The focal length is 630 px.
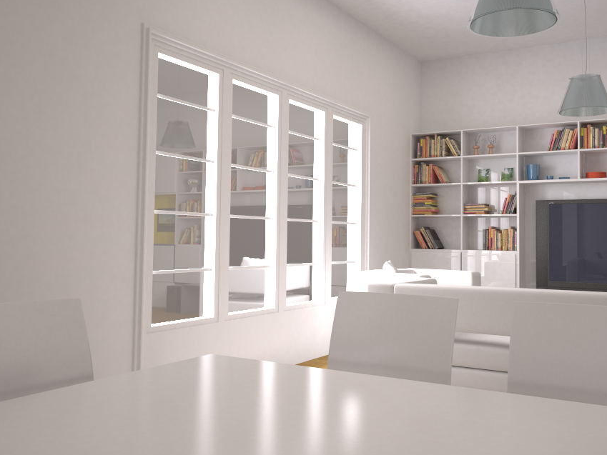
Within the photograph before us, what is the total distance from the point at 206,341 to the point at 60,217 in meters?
1.55

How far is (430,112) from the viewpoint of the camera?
825 centimetres

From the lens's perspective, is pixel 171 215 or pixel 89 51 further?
pixel 171 215

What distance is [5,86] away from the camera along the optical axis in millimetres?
3352

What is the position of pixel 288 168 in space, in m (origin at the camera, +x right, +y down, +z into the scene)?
(-0.13, -0.54, 5.71)

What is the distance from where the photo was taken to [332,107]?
6282mm

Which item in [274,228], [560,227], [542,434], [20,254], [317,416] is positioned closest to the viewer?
[542,434]

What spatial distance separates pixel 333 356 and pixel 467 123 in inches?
245

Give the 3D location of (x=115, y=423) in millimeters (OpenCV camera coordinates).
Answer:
(-404, 423, 1393)

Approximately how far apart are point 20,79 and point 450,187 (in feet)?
18.7

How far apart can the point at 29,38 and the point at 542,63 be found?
6021 millimetres

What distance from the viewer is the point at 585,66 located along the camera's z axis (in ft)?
23.8

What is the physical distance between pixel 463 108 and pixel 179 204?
15.6 ft

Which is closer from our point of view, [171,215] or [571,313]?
[571,313]

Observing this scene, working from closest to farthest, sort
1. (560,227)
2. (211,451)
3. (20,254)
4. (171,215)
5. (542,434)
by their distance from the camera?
(211,451) → (542,434) → (20,254) → (171,215) → (560,227)

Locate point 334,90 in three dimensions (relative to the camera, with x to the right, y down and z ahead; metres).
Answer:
(0.32, -1.38, 6.33)

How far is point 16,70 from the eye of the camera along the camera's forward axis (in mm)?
3401

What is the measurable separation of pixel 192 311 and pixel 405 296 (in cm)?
263

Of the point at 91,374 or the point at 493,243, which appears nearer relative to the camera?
the point at 91,374

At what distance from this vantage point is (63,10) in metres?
3.65

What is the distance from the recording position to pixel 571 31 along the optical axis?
699 centimetres

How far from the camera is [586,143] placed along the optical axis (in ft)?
22.7

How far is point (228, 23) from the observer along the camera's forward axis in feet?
16.1
